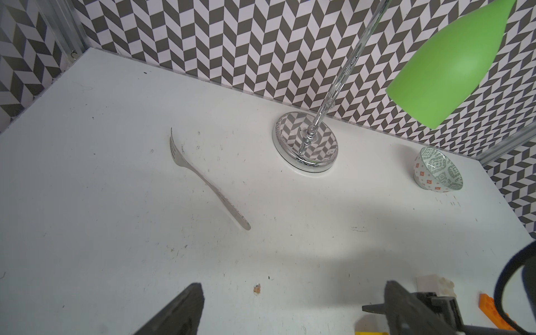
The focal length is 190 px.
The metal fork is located 26 cm from the end effector's fingertips.
